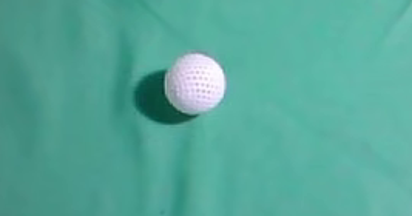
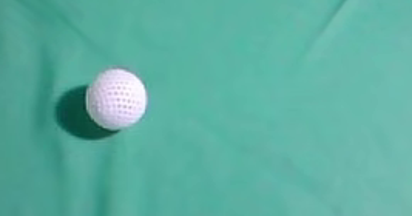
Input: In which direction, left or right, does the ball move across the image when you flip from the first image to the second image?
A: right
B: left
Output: B: left
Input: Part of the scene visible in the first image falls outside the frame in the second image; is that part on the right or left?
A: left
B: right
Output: A: left
